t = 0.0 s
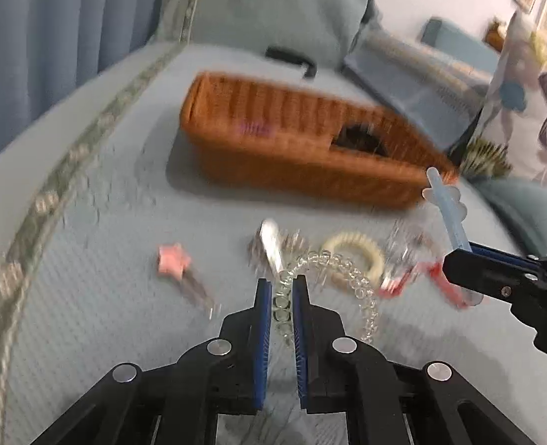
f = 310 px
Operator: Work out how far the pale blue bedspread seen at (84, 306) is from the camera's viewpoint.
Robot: 159 mm
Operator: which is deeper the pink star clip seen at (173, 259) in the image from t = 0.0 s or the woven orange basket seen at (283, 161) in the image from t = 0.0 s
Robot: the woven orange basket
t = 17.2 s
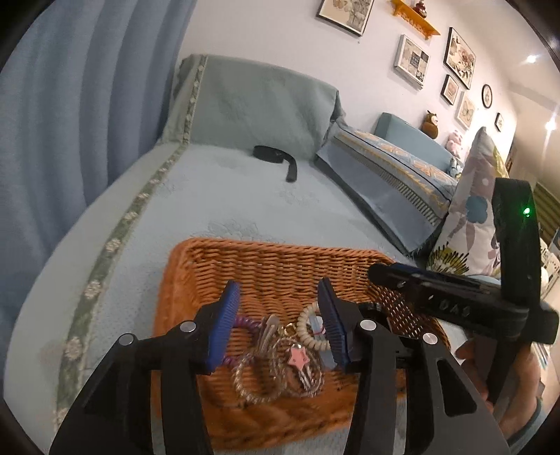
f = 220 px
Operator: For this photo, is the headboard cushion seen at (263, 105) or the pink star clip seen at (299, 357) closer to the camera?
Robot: the pink star clip
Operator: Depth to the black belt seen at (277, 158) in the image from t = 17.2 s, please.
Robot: 870 mm
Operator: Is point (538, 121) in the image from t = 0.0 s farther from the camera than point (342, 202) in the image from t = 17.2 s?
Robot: no
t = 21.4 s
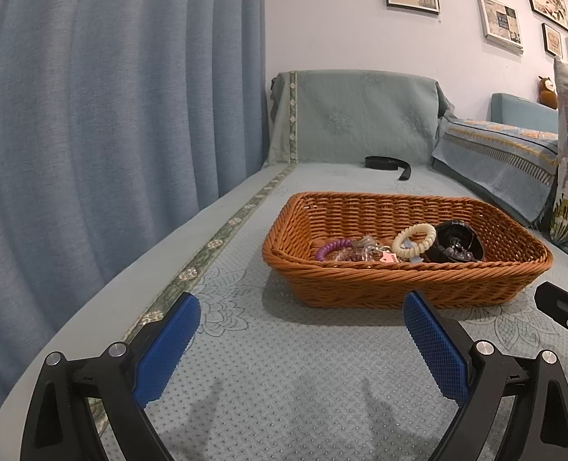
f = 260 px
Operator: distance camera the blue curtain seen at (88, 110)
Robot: 318 mm
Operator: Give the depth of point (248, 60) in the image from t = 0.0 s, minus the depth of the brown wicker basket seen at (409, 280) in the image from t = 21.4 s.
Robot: 647 mm
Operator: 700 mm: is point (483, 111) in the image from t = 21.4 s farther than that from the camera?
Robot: yes
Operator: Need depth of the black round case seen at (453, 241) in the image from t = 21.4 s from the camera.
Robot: 252 mm
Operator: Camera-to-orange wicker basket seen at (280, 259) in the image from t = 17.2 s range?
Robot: 244 mm
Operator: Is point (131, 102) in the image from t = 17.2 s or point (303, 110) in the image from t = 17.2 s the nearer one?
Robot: point (131, 102) in the image from t = 17.2 s
